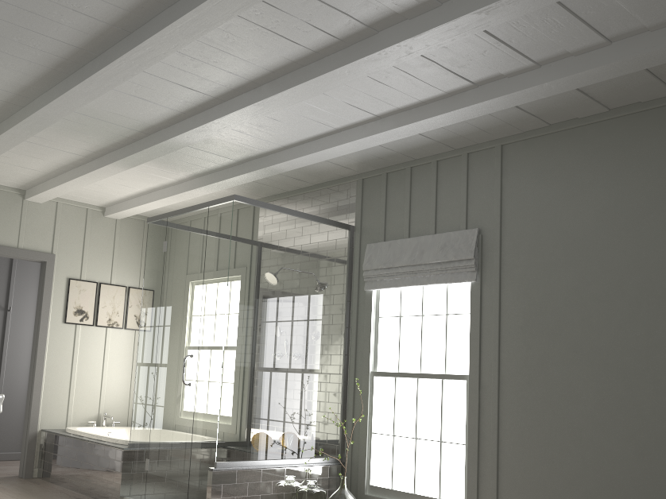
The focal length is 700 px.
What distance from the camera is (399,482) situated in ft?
16.6

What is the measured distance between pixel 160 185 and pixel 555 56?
3.86m

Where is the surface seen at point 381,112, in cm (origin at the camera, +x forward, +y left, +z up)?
(452, -31, 87)

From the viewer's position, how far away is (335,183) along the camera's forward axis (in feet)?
19.7

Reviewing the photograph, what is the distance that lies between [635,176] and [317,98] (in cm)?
191

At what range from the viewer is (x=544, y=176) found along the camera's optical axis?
15.2 ft

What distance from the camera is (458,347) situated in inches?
194

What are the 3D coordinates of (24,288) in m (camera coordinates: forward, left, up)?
(7.95, 3.59, -0.44)

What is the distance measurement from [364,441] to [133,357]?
3.19 metres

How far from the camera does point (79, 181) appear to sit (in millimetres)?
6033

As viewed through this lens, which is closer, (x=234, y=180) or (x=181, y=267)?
(x=181, y=267)

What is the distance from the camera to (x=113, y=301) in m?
7.31

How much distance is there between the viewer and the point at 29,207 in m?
6.80

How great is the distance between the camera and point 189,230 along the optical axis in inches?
211

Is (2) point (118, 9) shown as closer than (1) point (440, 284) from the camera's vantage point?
Yes

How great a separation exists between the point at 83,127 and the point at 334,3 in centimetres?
248

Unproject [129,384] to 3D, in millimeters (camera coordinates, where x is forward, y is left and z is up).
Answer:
(7354, 2176, -1450)

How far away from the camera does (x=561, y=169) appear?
455 centimetres

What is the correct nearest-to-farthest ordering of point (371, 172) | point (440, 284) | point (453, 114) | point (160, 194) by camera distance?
point (453, 114)
point (440, 284)
point (371, 172)
point (160, 194)

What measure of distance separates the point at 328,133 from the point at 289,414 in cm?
206

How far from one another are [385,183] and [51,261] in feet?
11.6

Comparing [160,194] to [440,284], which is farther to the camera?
[160,194]

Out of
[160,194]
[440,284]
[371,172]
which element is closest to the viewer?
[440,284]
